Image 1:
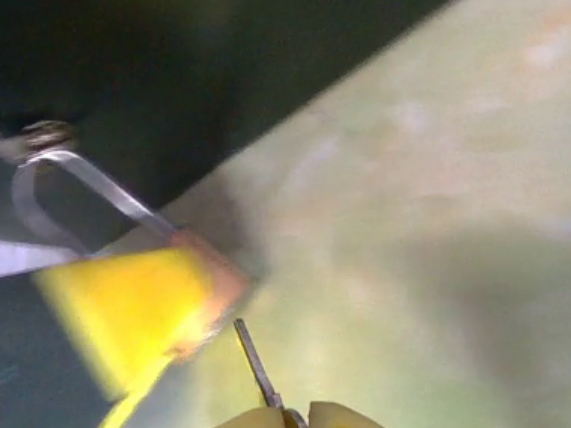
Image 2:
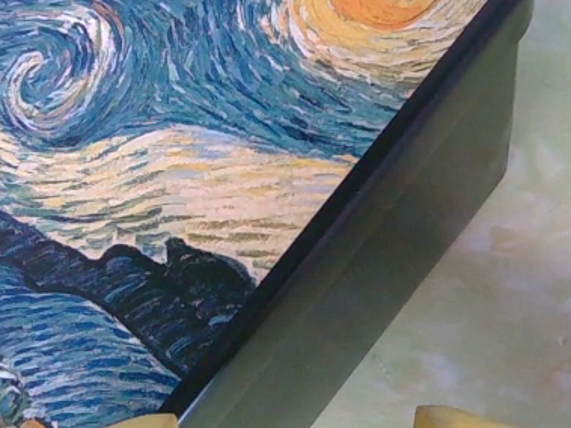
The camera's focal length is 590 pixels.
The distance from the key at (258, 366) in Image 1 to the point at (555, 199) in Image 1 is 9.2 centimeters.
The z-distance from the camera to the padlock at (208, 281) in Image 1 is 16.0 centimeters.
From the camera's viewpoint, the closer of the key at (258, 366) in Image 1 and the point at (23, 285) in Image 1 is the point at (23, 285) in Image 1.
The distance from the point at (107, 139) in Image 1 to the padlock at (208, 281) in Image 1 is 5.0 centimeters.
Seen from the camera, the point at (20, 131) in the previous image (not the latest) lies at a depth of 15.5 centimeters.
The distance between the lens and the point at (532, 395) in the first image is 9.8 centimeters.
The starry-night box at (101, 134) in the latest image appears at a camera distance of 12.1 centimeters.
